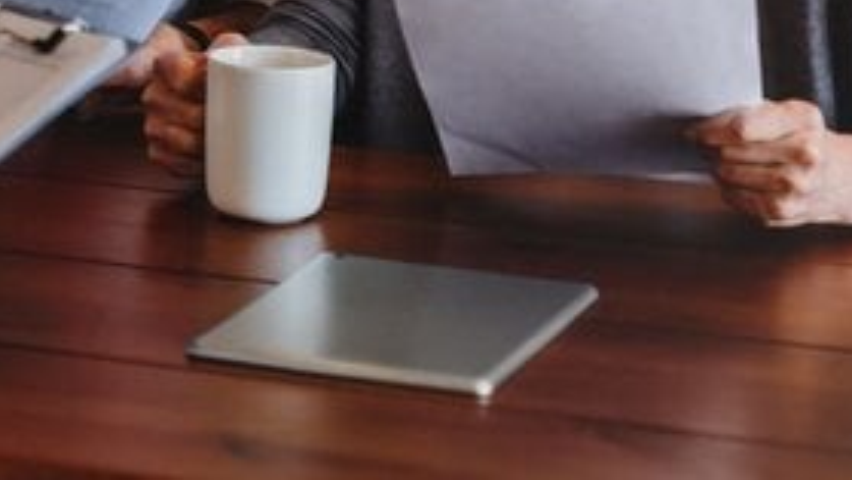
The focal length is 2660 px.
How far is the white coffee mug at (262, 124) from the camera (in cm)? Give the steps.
Endpoints: (272, 44), (272, 226)
Physical size ≈ 12.5 cm
Size in the image = 226 - 44 = 182 px
Depth = focal length * physical size / size in the image = 2660 * 12.5 / 182 = 182.7 cm
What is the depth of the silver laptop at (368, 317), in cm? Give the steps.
Endpoints: (189, 356), (596, 289)
Physical size ≈ 25.6 cm
Size in the image = sqrt((596 - 189)^2 + (356 - 289)^2) = 412 px
Depth = focal length * physical size / size in the image = 2660 * 25.6 / 412 = 165.3 cm
